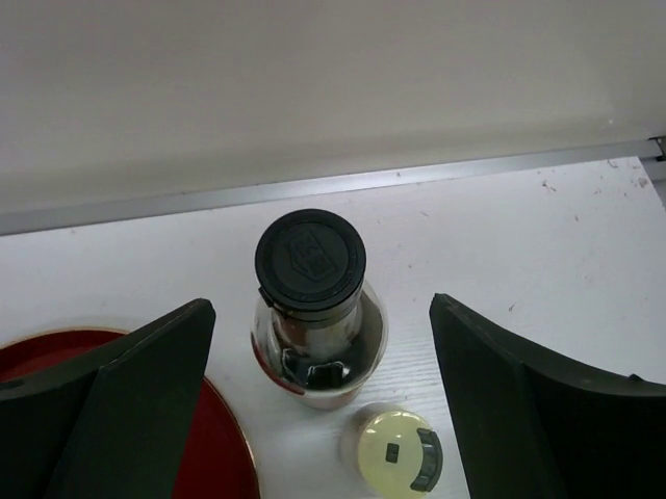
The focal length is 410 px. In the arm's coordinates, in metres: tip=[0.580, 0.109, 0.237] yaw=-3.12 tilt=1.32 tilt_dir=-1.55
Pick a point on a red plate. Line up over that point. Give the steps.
Red plate: at (215, 465)
Spot straight below the gripper: (321, 306)
Offset right in the image ~ -0.087 m
Offset up in the image ~ -0.058 m
Image right, in the arm's axes = (cos(yaw), sin(yaw)) = (cos(-3.12), sin(-3.12)) = (-1.000, -0.022)
Image up, in the arm's axes = (-sin(yaw), cos(yaw)) = (0.022, -1.000)
Move = offset right * image right + offset up * image up = -0.087 * (-1.000, -0.022) + (-0.058) * (0.022, -1.000) = (0.086, 0.060) m
New position = tip + move = (0.580, 0.109) + (0.086, 0.060) = (0.666, 0.169) m
Distance to move = sqrt(0.086**2 + 0.060**2) = 0.105 m
Lined up before moving (within 0.02 m)? 0.105 >= 0.02, so no
